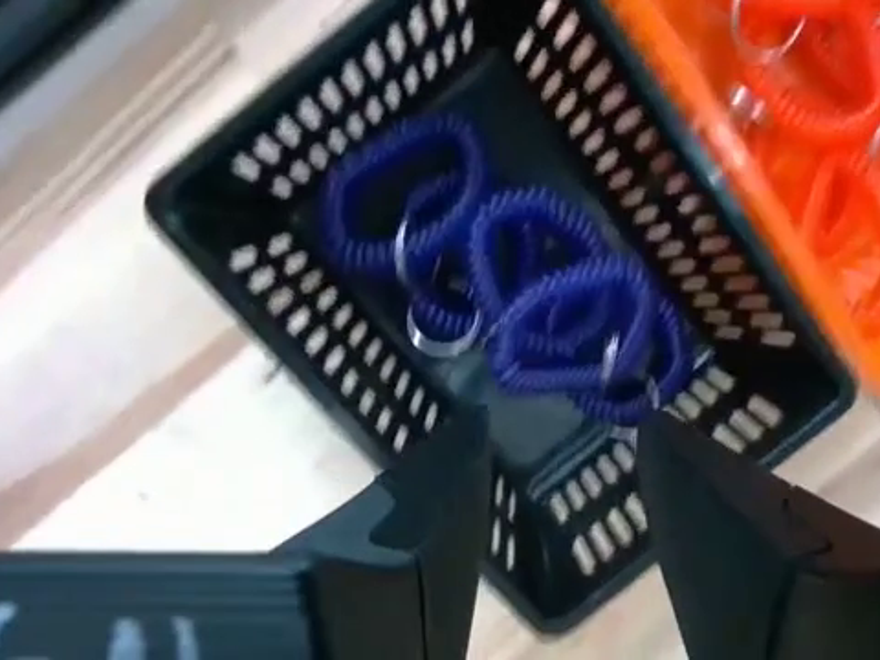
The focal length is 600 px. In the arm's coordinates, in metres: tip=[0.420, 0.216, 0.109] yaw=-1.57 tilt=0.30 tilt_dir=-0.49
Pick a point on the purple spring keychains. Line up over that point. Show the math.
Purple spring keychains: pixel (563, 314)
Where the gripper would land: (525, 383)
Error right in the image: about 0.012 m
Error up in the image: about 0.020 m
Image right, in the arm's axes = (cos(yaw), sin(yaw)) = (cos(-1.57), sin(-1.57)) = (0.001, -1.000)
Image up, in the arm's axes = (-sin(yaw), cos(yaw)) = (1.000, 0.001)
Move = error right * image right + error up * image up = 0.012 * (0.001, -1.000) + 0.020 * (1.000, 0.001) = (0.020, -0.012) m
Goal = tip + move = (0.420, 0.216) + (0.020, -0.012) = (0.440, 0.204) m
Distance to move = sqrt(0.020^2 + (-0.012)^2) = 0.023 m
Lined up already (within 0.02 m)? 0.023 >= 0.02, so no
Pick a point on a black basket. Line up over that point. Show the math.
Black basket: pixel (325, 396)
Where the gripper would land: (525, 383)
Error right in the image: about -0.052 m
Error up in the image: about 0.002 m
Image right, in the arm's axes = (cos(yaw), sin(yaw)) = (cos(-1.57), sin(-1.57)) = (0.001, -1.000)
Image up, in the arm's axes = (-sin(yaw), cos(yaw)) = (1.000, 0.001)
Move = error right * image right + error up * image up = -0.052 * (0.001, -1.000) + 0.002 * (1.000, 0.001) = (0.002, 0.052) m
Goal = tip + move = (0.420, 0.216) + (0.002, 0.052) = (0.422, 0.268) m
Distance to move = sqrt(0.002^2 + 0.052^2) = 0.052 m
Lined up already (within 0.02 m)? 0.052 >= 0.02, so no
